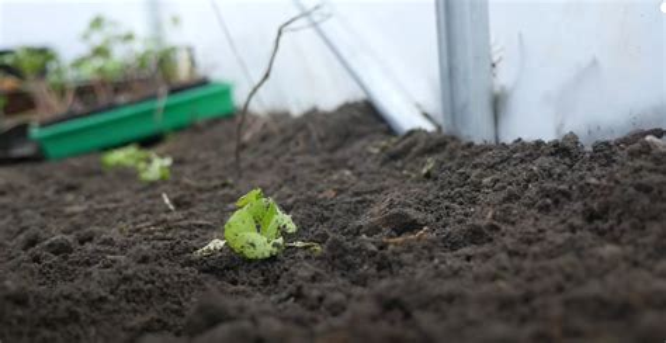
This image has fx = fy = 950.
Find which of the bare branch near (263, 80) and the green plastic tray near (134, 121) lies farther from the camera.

Probably the green plastic tray.

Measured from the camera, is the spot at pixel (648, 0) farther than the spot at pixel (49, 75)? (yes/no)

no

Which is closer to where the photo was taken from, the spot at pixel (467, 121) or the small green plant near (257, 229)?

Pretty sure it's the small green plant near (257, 229).

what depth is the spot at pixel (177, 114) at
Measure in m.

I'd estimate 1.773 metres.

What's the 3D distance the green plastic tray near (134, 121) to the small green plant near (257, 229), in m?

Somewhere around 0.833 metres.

